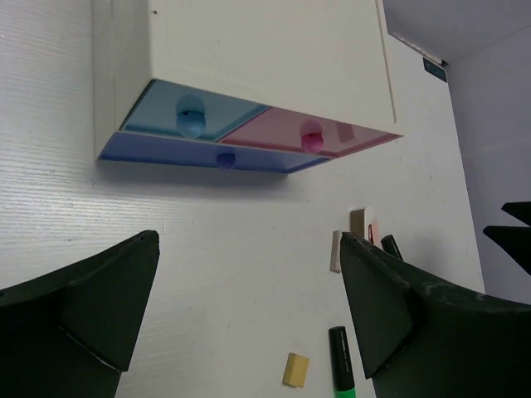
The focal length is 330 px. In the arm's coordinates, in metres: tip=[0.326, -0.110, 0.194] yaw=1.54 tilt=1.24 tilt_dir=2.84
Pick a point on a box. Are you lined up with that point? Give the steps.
Box: at (265, 58)
Where the gripper would land if lowered vertically: (130, 263)
Gap right in the picture ≈ 0.026 m
Gap up in the picture ≈ 0.122 m
Picture right, in the arm's axes = (cos(yaw), sin(yaw)) = (cos(1.54), sin(1.54)) = (0.031, 1.000)
Picture up, in the arm's axes = (-sin(yaw), cos(yaw)) = (-1.000, 0.031)
Move = gap right × picture right + gap up × picture up = 0.026 × (0.031, 1.000) + 0.122 × (-1.000, 0.031) = (-0.121, 0.030) m
Goal = tip + move = (0.326, -0.110) + (-0.121, 0.030) = (0.205, -0.080) m
Length of the move = √((-0.121)² + 0.030²) = 0.125 m
Lined up (within 0.02 m)? 0.125 ≥ 0.02, so no
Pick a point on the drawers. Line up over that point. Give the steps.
Drawers: at (311, 133)
Where the gripper would land if lowered vertically: (130, 263)
Gap right in the picture ≈ 0.097 m
Gap up in the picture ≈ 0.102 m
Picture right, in the arm's axes = (cos(yaw), sin(yaw)) = (cos(1.54), sin(1.54)) = (0.031, 1.000)
Picture up, in the arm's axes = (-sin(yaw), cos(yaw)) = (-1.000, 0.031)
Move = gap right × picture right + gap up × picture up = 0.097 × (0.031, 1.000) + 0.102 × (-1.000, 0.031) = (-0.099, 0.100) m
Goal = tip + move = (0.326, -0.110) + (-0.099, 0.100) = (0.227, -0.010) m
Length of the move = √((-0.099)² + 0.100²) = 0.141 m
Lined up before the move (within 0.02 m)? 0.141 ≥ 0.02, so no
